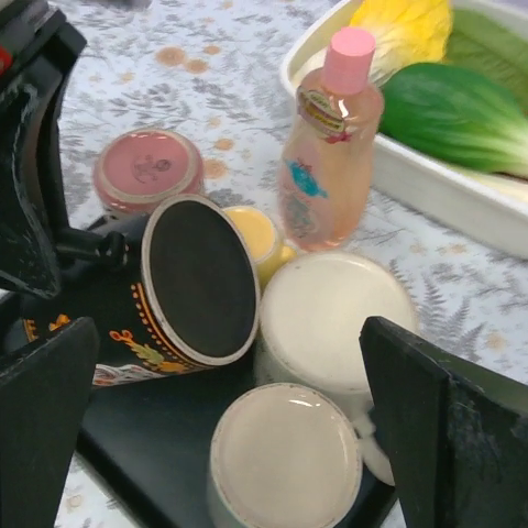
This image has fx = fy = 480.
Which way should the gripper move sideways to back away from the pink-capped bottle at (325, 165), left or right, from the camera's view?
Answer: left
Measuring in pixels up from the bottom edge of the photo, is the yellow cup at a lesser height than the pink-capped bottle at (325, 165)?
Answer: yes
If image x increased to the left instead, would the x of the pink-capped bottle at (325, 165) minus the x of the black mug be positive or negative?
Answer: negative
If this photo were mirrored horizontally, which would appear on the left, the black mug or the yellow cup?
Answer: the yellow cup
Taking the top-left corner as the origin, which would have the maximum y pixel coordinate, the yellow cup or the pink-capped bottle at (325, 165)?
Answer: the yellow cup
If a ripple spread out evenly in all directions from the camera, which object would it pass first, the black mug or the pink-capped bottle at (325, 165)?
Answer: the black mug
